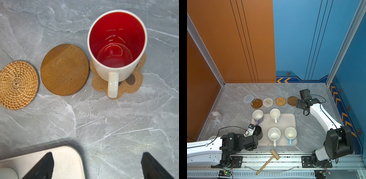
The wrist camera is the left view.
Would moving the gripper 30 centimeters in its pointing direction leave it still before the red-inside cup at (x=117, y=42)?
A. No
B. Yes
A
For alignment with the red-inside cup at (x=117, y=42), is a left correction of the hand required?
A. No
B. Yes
A
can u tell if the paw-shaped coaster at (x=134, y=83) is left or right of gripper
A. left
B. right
B
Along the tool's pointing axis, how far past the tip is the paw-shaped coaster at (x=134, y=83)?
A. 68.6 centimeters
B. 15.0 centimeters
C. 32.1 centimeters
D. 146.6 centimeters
B
